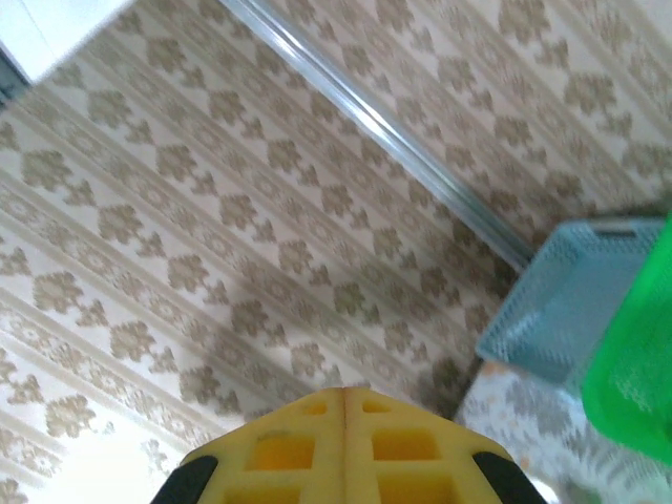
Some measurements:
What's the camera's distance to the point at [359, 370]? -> ~80 centimetres.
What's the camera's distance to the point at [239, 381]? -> ~73 centimetres.
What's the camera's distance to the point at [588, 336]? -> ~65 centimetres.
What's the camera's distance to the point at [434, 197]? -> ~89 centimetres.
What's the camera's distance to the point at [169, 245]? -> ~71 centimetres.
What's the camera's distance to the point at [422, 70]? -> ~68 centimetres.
